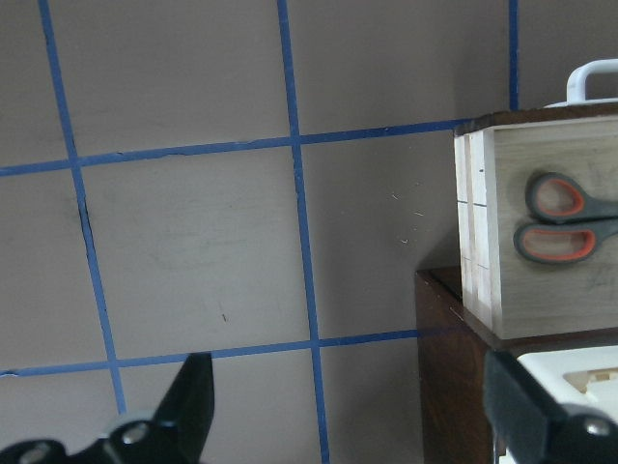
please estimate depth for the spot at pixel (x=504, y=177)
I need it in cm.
About 35.7 centimeters
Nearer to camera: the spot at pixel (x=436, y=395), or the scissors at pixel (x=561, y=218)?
The scissors at pixel (x=561, y=218)
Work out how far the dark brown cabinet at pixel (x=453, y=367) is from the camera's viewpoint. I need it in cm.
About 42.0 centimeters
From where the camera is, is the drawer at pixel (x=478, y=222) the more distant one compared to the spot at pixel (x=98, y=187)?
No
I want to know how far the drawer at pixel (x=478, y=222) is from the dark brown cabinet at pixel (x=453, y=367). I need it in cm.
About 14.2 centimeters
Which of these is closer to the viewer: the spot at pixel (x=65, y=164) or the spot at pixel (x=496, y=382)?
The spot at pixel (x=496, y=382)
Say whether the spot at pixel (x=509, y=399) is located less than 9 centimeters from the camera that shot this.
No
